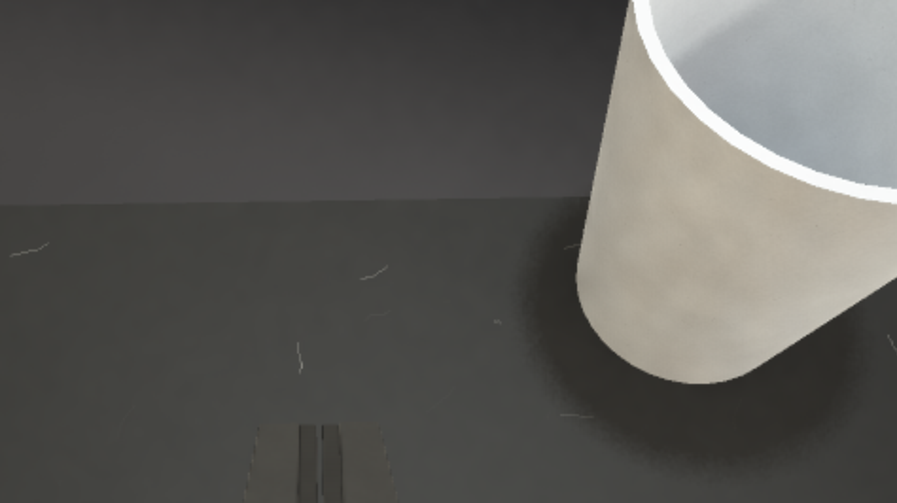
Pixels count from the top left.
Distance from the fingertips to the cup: 188 mm.
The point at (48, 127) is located 227 mm from the end effector's fingertips.
